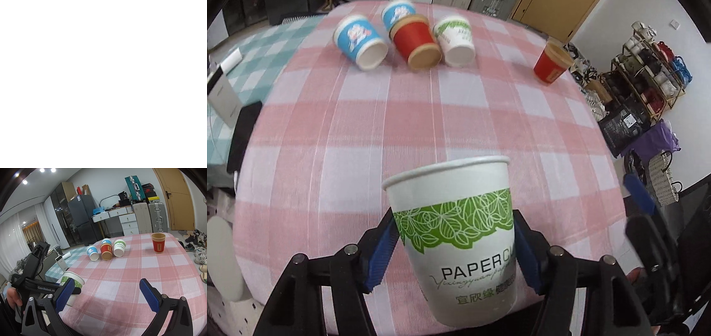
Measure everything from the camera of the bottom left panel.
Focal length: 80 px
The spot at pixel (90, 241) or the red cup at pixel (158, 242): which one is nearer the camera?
Pretty sure it's the red cup at pixel (158, 242).
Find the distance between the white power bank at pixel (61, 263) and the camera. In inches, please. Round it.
Looks like 25 inches.
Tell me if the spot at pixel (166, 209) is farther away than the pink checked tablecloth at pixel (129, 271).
yep
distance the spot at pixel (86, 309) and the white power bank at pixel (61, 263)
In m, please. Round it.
Around 0.56 metres.
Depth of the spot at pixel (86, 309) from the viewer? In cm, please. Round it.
The camera is 21 centimetres from the spot at pixel (86, 309).
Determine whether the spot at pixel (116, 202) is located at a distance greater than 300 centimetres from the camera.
nope
